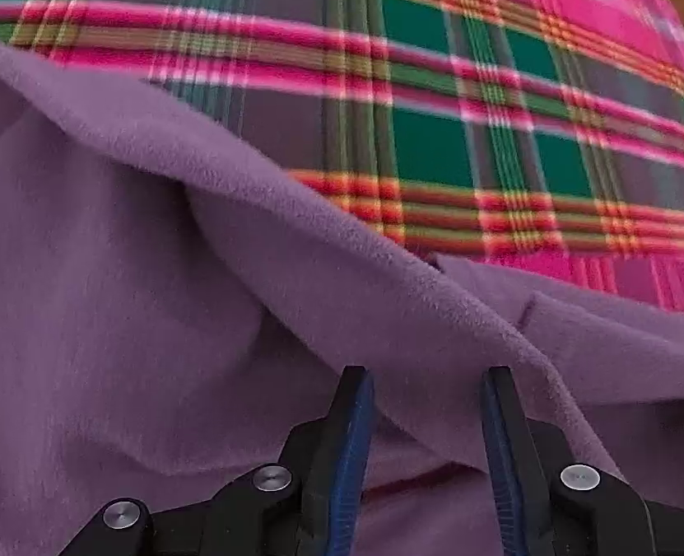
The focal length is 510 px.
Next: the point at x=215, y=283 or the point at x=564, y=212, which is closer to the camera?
the point at x=215, y=283
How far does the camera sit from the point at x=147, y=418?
110 millimetres
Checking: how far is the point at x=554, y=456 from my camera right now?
84 millimetres
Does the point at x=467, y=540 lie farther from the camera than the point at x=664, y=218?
no
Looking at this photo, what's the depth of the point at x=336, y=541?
72 millimetres
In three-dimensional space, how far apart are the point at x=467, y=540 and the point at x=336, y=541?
101 millimetres
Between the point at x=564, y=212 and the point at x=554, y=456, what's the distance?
175 millimetres
